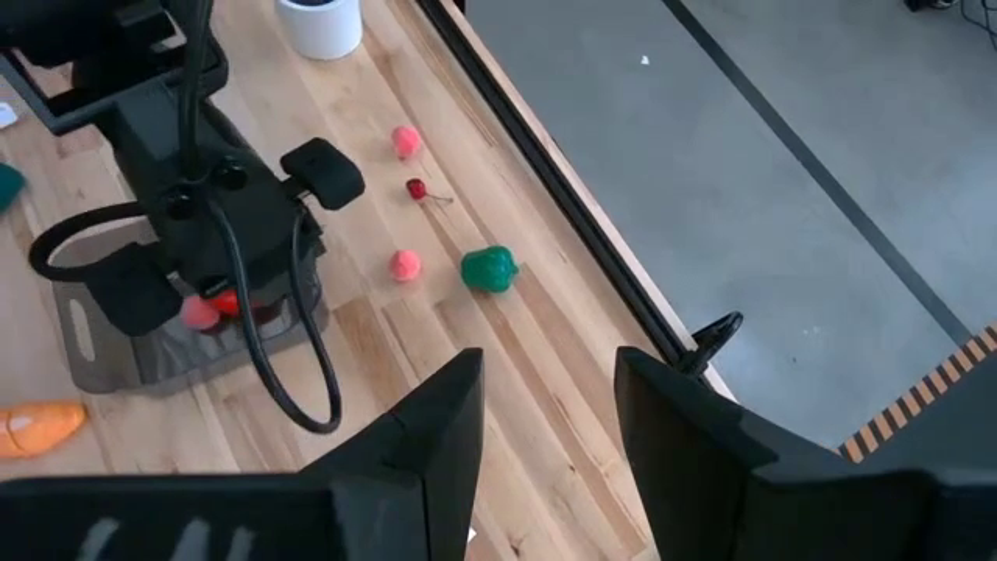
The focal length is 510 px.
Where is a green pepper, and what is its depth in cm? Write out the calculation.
Location: (489, 270)
Edges: (461, 269), (517, 269)
Size in the image = 517 − 461 = 56 px
Real size ≈ 5.8 cm
Distance from the camera = focal length × real size ÷ size in the image = 510 × 5.8 ÷ 56 = 52.8 cm
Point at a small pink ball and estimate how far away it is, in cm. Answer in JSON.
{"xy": [407, 264], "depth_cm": 51.8}
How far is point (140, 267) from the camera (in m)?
0.321
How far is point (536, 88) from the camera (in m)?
1.784
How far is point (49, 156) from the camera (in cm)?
53.4
